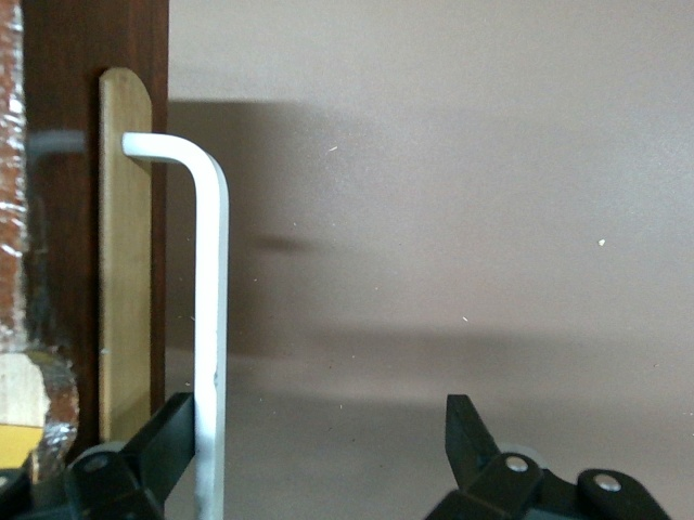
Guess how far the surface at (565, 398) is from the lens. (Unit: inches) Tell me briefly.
The depth is 11.2 in.
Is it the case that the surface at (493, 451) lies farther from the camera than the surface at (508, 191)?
no
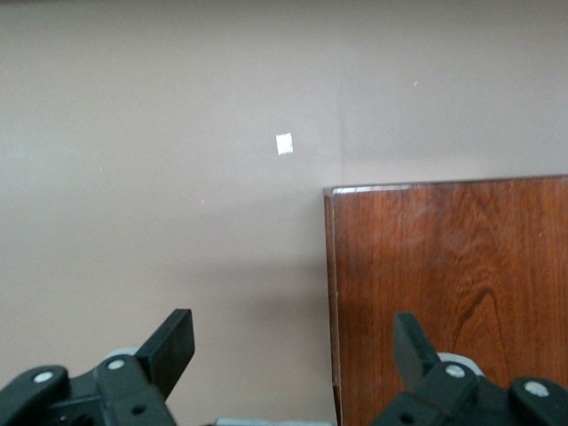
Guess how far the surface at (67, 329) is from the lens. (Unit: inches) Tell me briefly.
The depth is 24.0 in.
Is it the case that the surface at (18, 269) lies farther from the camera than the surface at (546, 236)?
yes
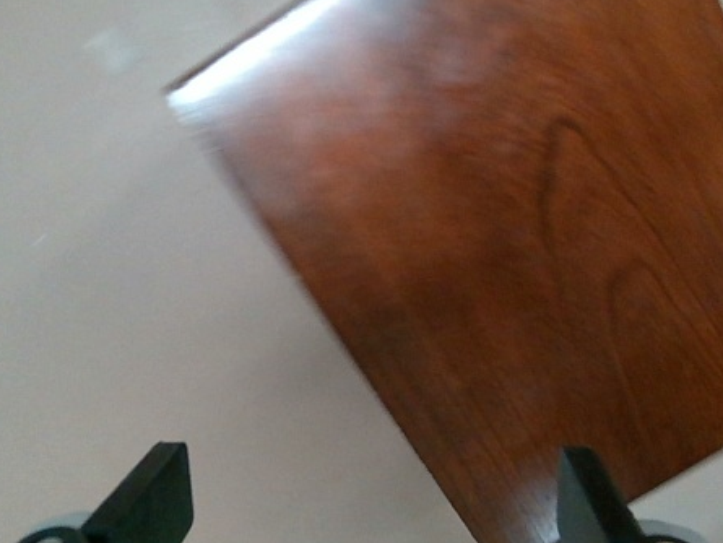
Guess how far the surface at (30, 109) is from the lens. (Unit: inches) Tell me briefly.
The depth is 19.7 in.
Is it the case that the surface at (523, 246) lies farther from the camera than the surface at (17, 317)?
no
